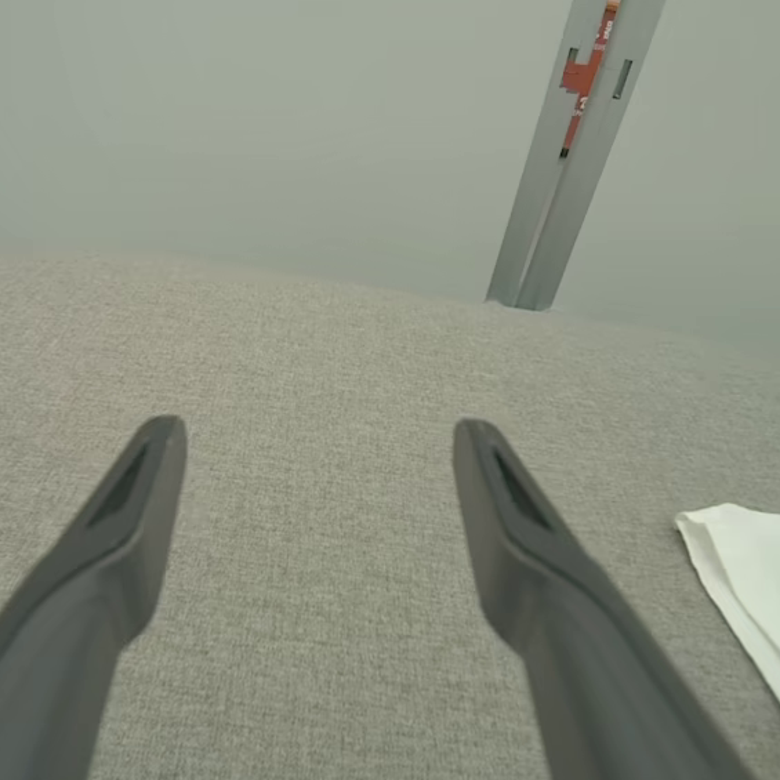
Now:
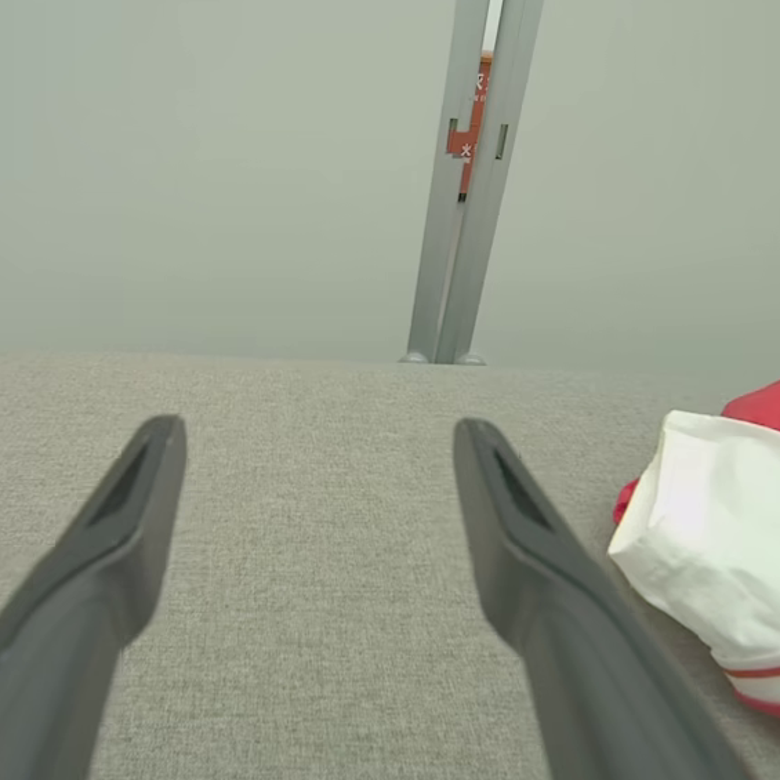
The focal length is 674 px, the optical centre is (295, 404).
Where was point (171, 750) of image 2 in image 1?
[248, 668]
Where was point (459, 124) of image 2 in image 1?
[578, 58]
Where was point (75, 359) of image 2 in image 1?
[155, 261]
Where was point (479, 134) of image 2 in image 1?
[596, 78]
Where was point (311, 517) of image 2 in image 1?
[400, 448]
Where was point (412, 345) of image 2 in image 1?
[492, 292]
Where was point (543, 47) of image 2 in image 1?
out of view
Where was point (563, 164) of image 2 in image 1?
[688, 111]
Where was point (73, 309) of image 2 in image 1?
[148, 217]
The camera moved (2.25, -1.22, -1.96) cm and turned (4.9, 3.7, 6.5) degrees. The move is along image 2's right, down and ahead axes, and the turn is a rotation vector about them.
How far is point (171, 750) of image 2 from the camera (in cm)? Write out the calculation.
In image 1: (248, 668)
Lens distortion: small
Without the rotation = (248, 668) rotated by (-4.9, -3.7, -6.5) degrees = (236, 745)
Disparity in x = 236 − 171 = 65 px
Pixels from centre = 236 − 295 = -59 px
Depth = (focal length × move right − pixels from centre × move ahead) ÷ disparity = (674 × 2.25 − (-59) × (-1.96)) ÷ 65 = (1516.5 − 115.64) ÷ 65 = 1400.86 ÷ 65 = 21.6 cm
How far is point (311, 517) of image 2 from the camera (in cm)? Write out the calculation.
In image 1: (400, 448)
Lens distortion: small
Without the rotation = (400, 448) rotated by (-4.9, -3.7, -6.5) degrees = (364, 496)
Disparity in x = 364 − 311 = 53 px
Pixels from centre = 364 − 295 = 69 px
Depth = (focal length × move right − pixels from centre × move ahead) ÷ disparity = (674 × 2.25 − 69 × (-1.96)) ÷ 53 = (1516.5 − (-135.24)) ÷ 53 = 1651.74 ÷ 53 = 31.2 cm
